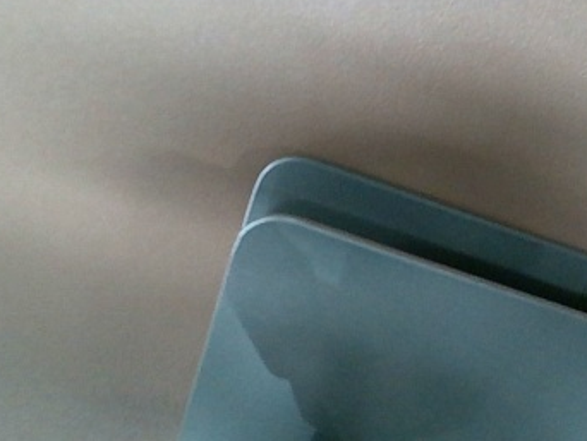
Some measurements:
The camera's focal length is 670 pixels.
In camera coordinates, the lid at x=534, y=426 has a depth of 15.6 cm.
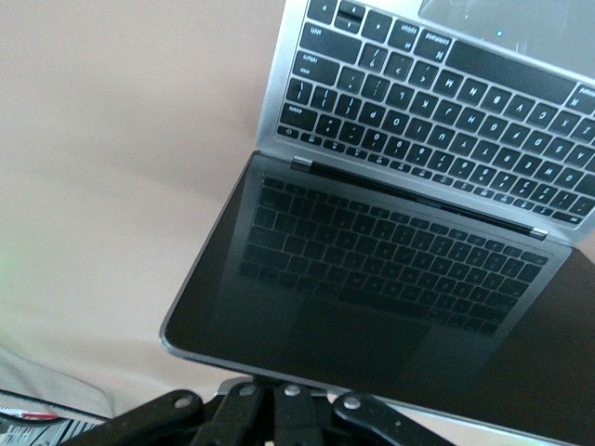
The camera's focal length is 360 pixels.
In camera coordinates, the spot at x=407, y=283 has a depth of 21.2 cm.
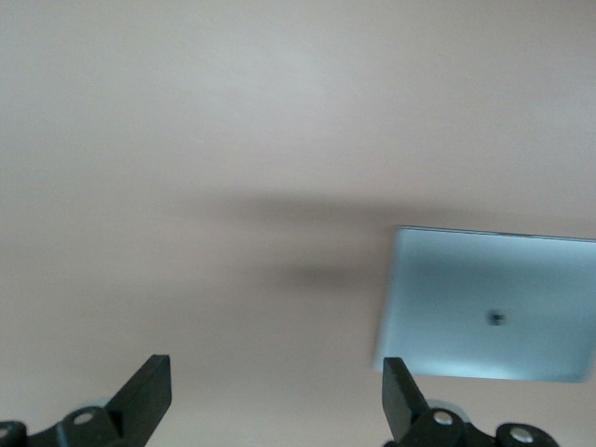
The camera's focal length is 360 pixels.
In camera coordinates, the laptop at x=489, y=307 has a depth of 47.5 cm.
